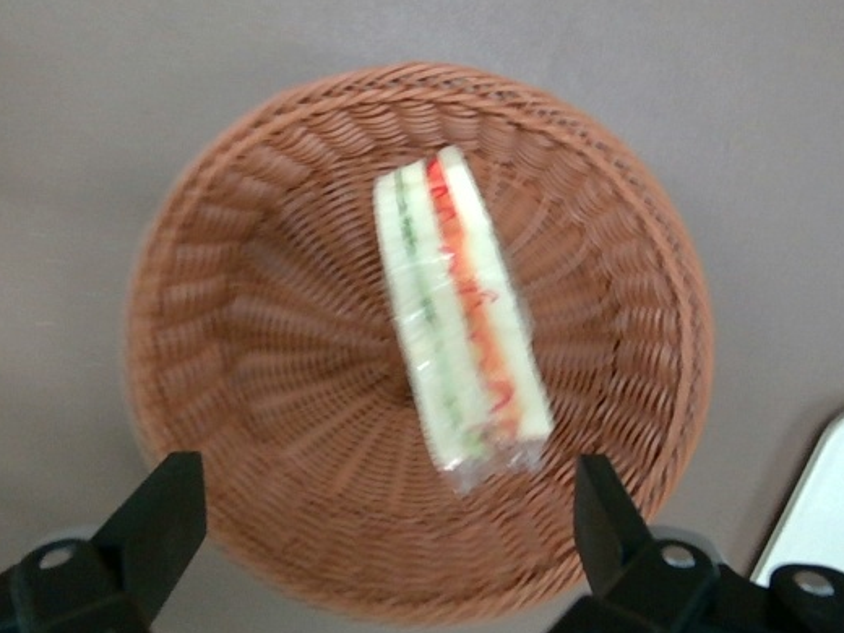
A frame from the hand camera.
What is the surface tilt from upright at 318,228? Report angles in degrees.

87

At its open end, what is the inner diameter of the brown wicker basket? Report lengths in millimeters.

274

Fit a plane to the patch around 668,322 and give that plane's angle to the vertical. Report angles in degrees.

27

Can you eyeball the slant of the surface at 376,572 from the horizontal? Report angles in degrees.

58

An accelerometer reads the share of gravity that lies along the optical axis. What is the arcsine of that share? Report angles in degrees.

75

